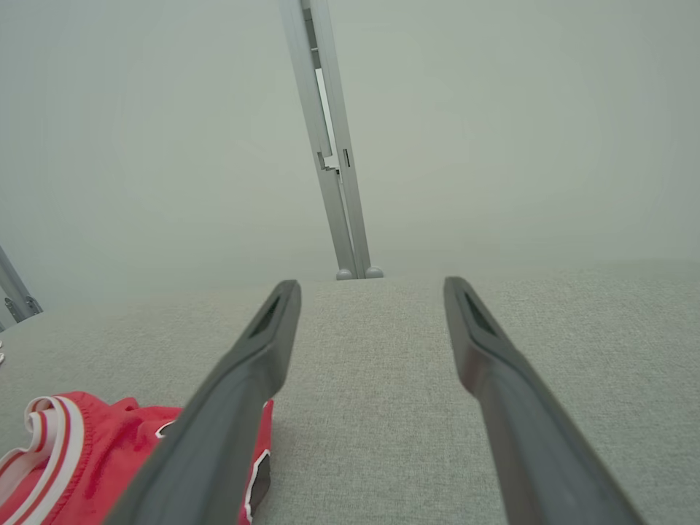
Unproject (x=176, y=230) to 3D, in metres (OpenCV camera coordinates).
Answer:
(-0.410, -0.077, 0.864)

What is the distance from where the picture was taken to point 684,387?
0.247 m

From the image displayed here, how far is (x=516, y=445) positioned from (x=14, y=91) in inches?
44.80

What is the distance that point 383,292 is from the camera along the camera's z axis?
1.481ft

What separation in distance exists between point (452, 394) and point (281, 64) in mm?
633

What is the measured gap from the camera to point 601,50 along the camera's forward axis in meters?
0.546

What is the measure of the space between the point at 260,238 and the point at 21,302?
2.777 feet

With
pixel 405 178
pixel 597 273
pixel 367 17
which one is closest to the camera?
pixel 597 273

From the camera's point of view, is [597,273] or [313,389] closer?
[313,389]

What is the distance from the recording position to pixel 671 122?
565 mm

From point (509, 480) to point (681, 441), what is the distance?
0.243m

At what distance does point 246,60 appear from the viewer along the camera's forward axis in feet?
2.184

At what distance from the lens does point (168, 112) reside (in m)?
0.739

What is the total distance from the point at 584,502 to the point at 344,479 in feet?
0.708

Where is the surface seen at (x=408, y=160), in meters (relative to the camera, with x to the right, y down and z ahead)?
(0.114, -0.196, 0.685)

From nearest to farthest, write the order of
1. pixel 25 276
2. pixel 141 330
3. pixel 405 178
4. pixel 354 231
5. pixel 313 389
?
1. pixel 313 389
2. pixel 141 330
3. pixel 405 178
4. pixel 354 231
5. pixel 25 276

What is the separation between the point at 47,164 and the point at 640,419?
1160 mm

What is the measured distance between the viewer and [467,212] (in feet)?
2.313

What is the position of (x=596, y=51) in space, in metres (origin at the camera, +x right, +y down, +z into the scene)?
(0.393, -0.337, 0.548)

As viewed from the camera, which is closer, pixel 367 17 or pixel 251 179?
pixel 367 17

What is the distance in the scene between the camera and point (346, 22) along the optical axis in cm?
60.7

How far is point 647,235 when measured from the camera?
652mm

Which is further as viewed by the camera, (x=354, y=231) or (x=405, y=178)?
(x=354, y=231)
